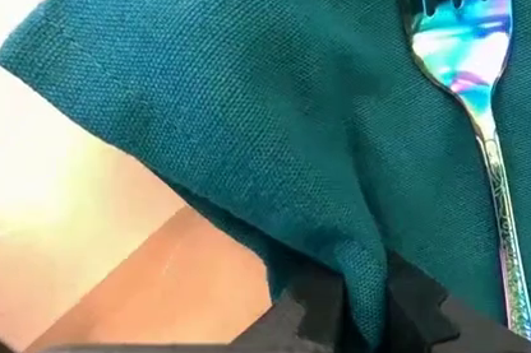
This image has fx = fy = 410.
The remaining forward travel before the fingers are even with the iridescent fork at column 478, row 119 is 0.6 cm.
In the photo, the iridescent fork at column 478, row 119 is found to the right of the gripper.
